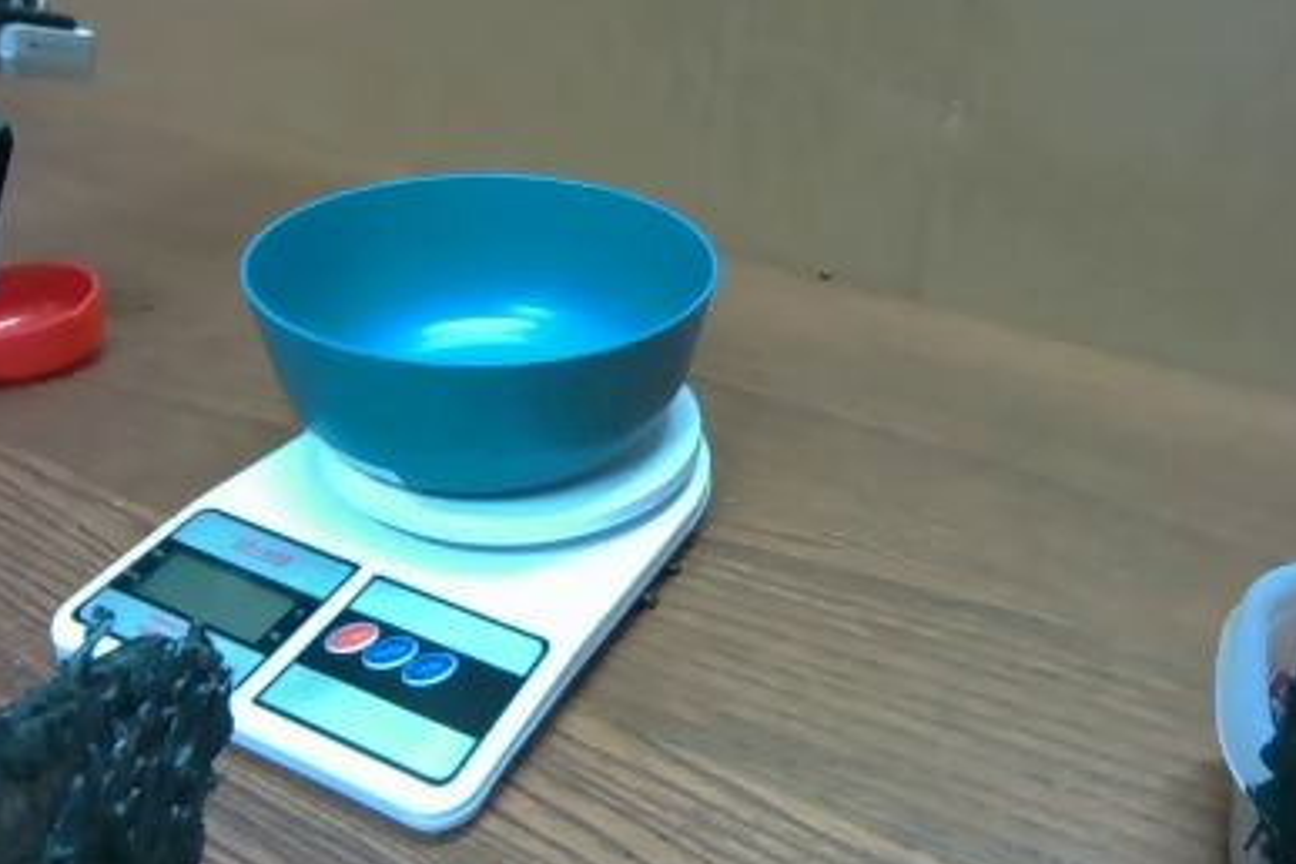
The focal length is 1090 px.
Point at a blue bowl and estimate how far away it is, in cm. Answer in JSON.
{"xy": [477, 303], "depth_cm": 46.0}
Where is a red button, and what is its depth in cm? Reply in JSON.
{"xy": [349, 637], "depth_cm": 33.0}
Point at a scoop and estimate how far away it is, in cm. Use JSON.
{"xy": [21, 336], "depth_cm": 46.4}
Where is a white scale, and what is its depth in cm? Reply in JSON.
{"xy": [410, 614], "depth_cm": 34.0}
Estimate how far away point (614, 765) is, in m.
0.320
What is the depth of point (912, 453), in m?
0.494
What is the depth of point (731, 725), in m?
0.338
